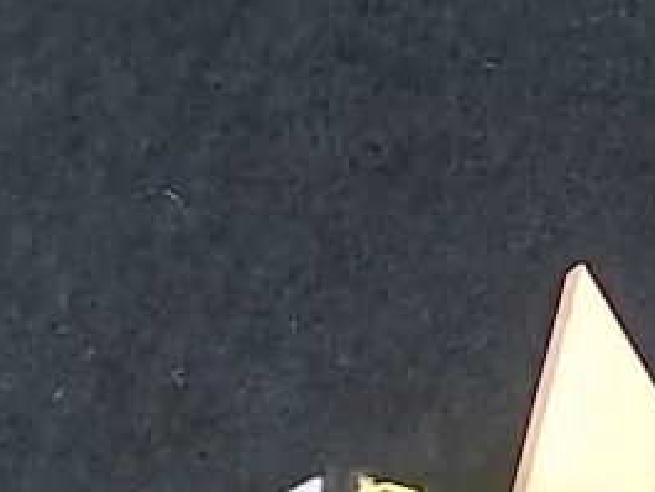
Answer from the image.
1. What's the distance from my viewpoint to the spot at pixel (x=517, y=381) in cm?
The spot at pixel (x=517, y=381) sits about 16.3 centimetres away.
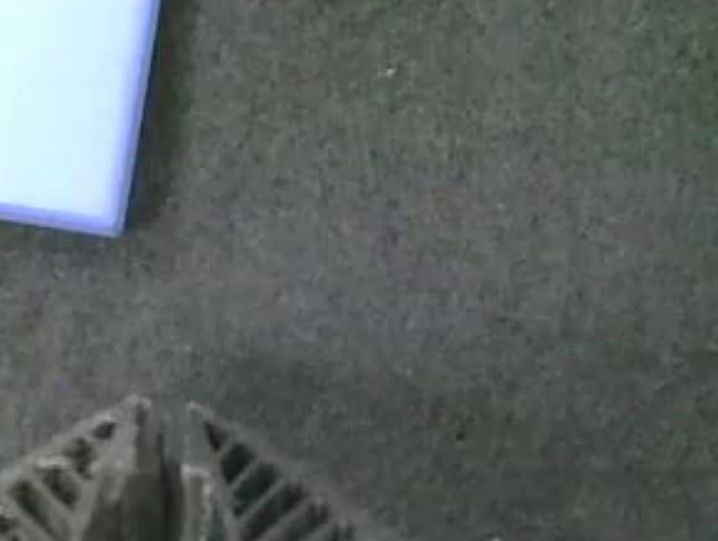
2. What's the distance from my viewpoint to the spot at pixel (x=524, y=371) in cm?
The spot at pixel (x=524, y=371) sits about 14.1 centimetres away.
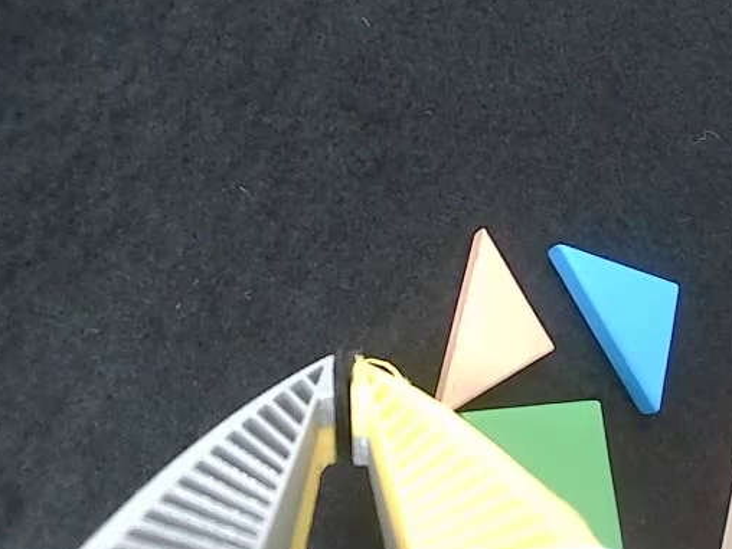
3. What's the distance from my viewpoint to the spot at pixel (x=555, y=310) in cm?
The spot at pixel (x=555, y=310) sits about 16.8 centimetres away.
